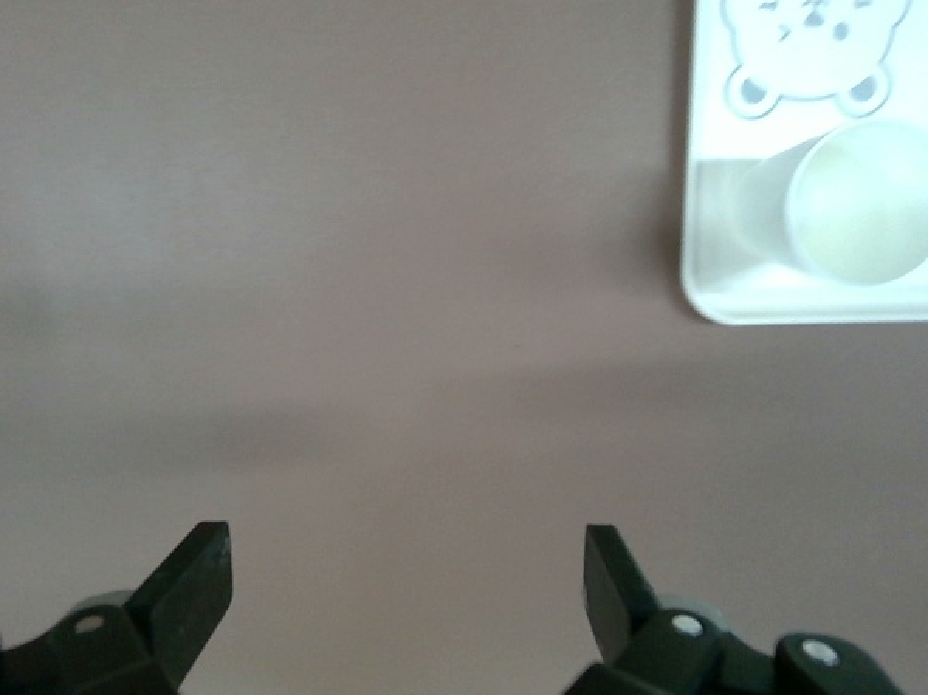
Measured against the claw, the cup located at x=837, y=208 lies right.
The cup located at x=837, y=208 appears at a camera distance of 34.3 cm.
In the gripper's frame, the cup located at x=837, y=208 sits relative to its pointing line, up or down, at 11.7 cm up.
